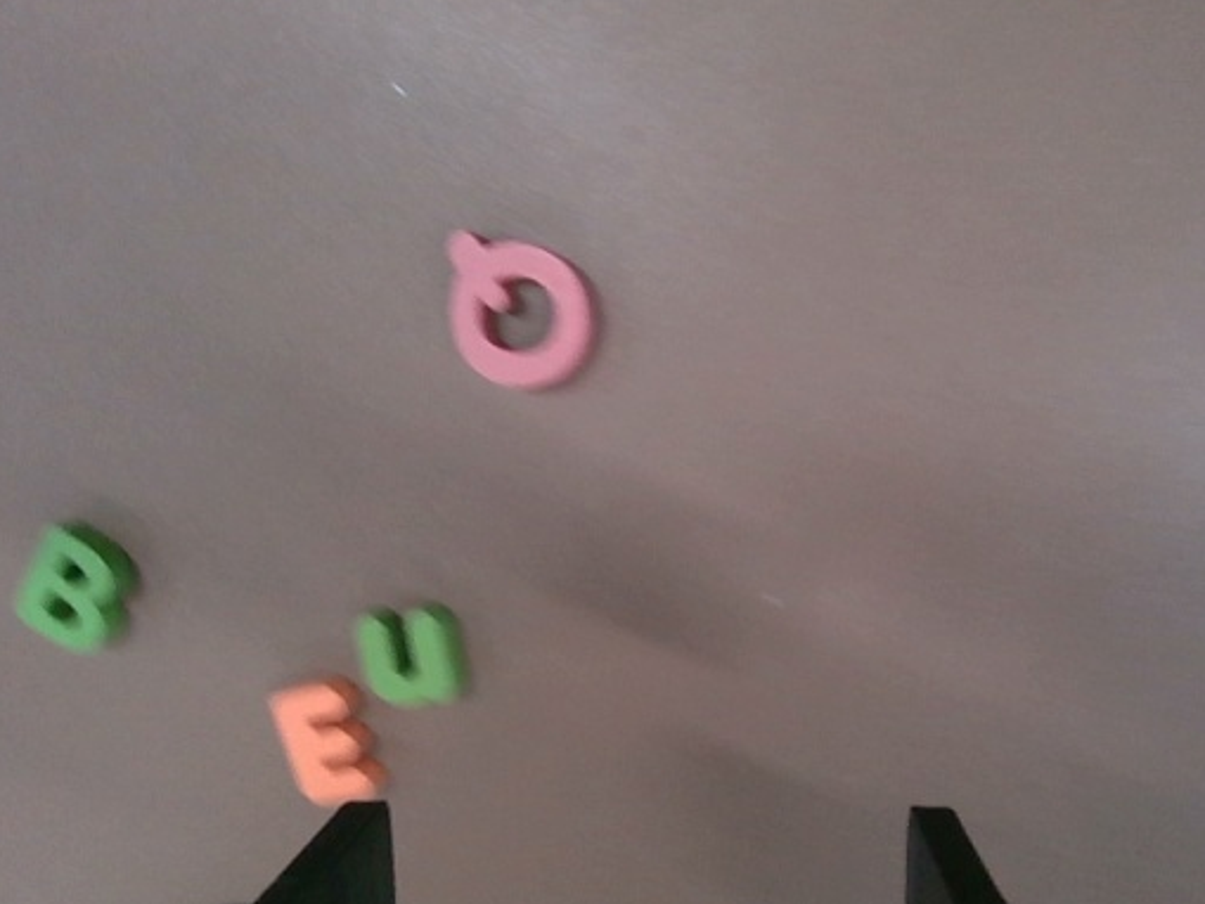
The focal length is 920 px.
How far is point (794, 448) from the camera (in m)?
0.217
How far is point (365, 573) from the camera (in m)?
0.238
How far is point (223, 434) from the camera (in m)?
0.235
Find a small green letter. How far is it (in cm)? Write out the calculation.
Position in the image: (79, 580)
Edges: (57, 642), (103, 535)
Apparent size = √((103 - 57)² + (642 - 535)²) = 116 px
Actual size ≈ 3.2 cm
Depth = focal length · actual size / apparent size = 920 · 3.2 / 116 = 25.4 cm
